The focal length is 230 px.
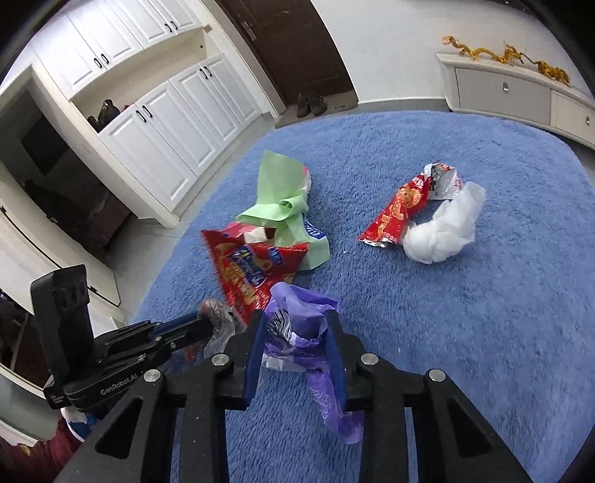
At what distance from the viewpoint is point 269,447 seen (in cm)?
12.2

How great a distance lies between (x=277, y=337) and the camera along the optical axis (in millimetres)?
120

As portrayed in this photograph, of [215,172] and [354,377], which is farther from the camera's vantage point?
[215,172]

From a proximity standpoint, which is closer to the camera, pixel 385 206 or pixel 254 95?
pixel 385 206

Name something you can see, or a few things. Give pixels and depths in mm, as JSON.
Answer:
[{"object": "white tissue", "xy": [443, 230], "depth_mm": 124}, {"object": "small red wrapper", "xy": [402, 208], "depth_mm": 157}, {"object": "purple plastic bag", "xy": [304, 323], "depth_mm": 114}]

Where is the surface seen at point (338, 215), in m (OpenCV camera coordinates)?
(0.044, -0.042, 0.219)

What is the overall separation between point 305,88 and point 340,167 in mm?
2244

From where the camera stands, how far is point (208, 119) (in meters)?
1.587

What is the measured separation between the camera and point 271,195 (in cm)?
18.0

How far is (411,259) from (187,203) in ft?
5.837

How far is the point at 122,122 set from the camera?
3.305 feet

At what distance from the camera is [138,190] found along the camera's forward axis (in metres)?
1.268

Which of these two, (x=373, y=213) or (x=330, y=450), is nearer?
(x=330, y=450)

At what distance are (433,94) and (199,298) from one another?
1.596 meters

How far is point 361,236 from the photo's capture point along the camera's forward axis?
0.188 metres

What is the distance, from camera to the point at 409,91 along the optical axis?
101.9cm

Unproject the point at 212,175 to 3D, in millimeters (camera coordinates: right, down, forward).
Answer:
(-686, -695, 1755)

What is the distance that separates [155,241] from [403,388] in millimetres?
1950
